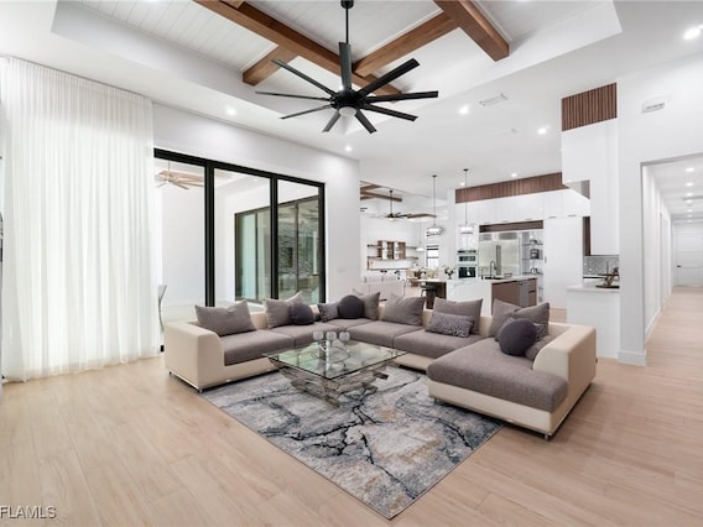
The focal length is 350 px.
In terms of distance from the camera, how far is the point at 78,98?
426 centimetres

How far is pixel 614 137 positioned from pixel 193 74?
5.27 meters

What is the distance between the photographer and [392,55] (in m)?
4.02

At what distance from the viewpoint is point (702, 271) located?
41.5 ft

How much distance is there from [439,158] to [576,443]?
603 centimetres

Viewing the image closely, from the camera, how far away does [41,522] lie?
1.85 meters

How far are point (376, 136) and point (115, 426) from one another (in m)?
5.24

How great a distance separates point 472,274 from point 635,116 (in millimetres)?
4684

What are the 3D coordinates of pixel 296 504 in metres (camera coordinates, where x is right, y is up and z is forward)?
(-0.29, -1.30, 1.92)

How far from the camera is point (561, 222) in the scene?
26.8ft

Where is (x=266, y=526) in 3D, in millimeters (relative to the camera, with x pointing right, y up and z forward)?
(-415, -1300, 1768)

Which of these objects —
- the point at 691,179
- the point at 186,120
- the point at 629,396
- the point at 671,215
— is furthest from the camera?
the point at 671,215

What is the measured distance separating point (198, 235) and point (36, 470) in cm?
366

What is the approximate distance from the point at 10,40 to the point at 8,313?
8.81 ft

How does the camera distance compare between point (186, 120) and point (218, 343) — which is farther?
point (186, 120)

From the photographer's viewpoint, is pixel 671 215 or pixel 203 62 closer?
pixel 203 62

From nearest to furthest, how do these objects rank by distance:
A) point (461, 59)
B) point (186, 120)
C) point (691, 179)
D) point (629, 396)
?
point (629, 396)
point (461, 59)
point (186, 120)
point (691, 179)

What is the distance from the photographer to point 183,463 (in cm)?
232

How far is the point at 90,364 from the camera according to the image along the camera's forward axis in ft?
14.1

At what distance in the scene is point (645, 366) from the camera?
3.98 metres

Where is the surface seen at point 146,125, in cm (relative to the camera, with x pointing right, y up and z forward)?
(-268, 181, 476)

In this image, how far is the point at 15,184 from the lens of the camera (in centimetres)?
385

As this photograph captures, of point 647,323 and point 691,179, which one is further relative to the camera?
point 691,179
